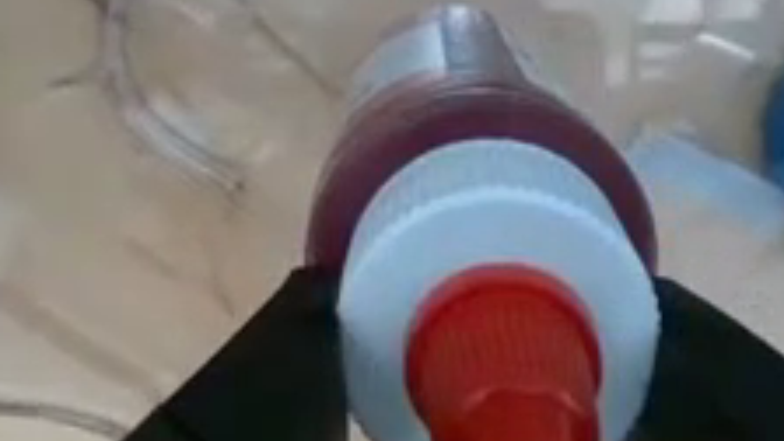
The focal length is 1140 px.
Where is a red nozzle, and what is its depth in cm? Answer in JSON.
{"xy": [502, 351], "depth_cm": 8.3}
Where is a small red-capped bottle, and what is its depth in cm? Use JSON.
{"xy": [481, 229], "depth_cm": 9.1}
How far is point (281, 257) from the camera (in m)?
0.225
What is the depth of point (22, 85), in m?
0.223
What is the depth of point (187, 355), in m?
0.229
